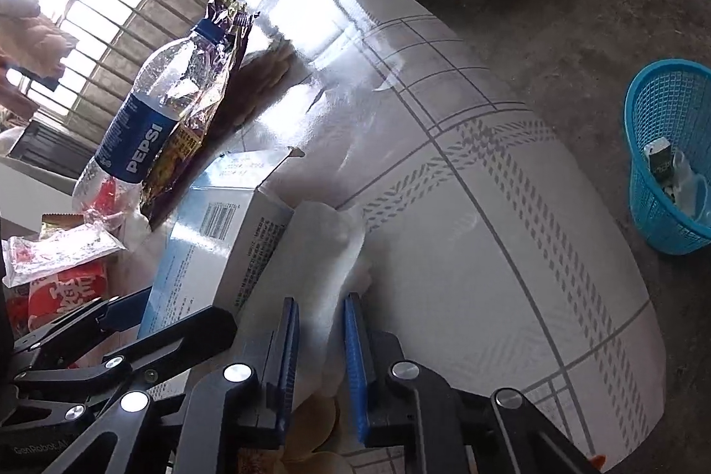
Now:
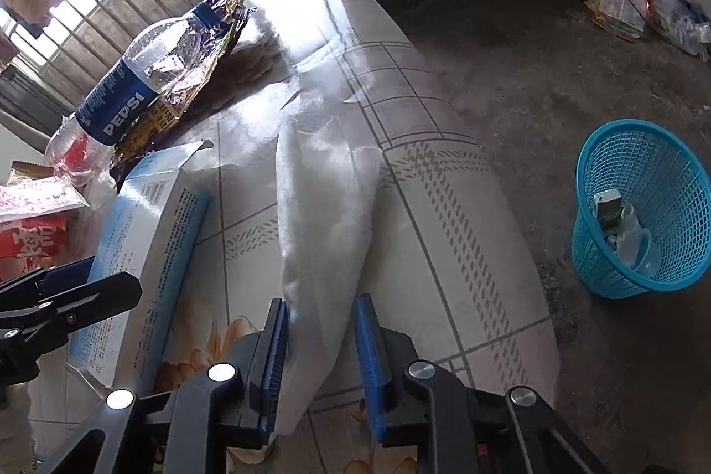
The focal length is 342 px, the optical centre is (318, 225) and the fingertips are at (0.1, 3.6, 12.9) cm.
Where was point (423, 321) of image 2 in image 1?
[512, 336]
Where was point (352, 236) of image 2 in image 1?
[417, 241]
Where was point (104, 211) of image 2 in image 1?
[143, 250]
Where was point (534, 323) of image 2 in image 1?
[637, 313]
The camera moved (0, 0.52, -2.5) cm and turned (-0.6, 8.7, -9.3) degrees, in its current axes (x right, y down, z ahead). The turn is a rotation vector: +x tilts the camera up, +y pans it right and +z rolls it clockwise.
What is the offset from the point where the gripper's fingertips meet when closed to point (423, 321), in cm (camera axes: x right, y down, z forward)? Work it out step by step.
In image 1: (512, 336)
Lens distortion: too large to triangulate
Depth: about 12.2 cm
Right of the camera: about 4.0 cm
Down from the camera: about 3.6 cm
From the fingertips = (right, down, depth) - fingertips = (4.0, 3.6, 12.2) - (0.1, 3.6, 12.9) = (3.9, 0.0, -0.7) cm
Between the fingers? maybe
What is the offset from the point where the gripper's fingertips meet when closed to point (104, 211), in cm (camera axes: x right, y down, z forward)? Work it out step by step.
In image 1: (143, 250)
Lens distortion: too large to triangulate
Depth: about 27.9 cm
Right of the camera: about -20.4 cm
Down from the camera: about -1.4 cm
From the fingertips = (right, down, depth) - fingertips = (-20.4, -1.4, 27.9) - (0.1, 3.6, 12.9) = (-20.5, -5.0, 15.0) cm
Between the fingers? no
